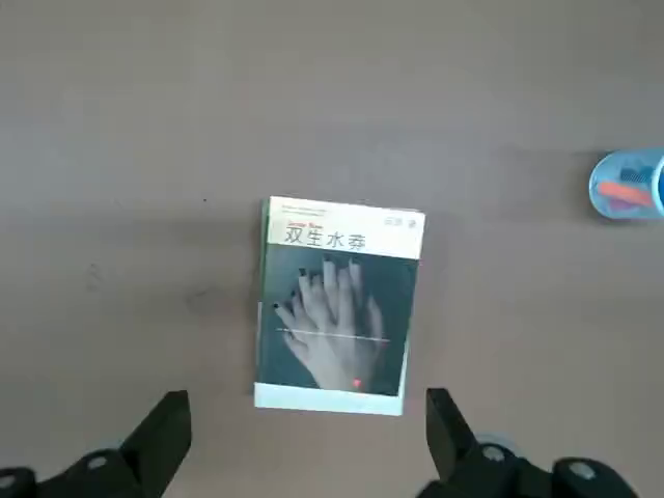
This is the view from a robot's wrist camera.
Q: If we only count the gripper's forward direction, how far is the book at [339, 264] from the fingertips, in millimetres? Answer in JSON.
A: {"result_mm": 284}
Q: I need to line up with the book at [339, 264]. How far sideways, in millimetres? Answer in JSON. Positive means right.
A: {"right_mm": 14}
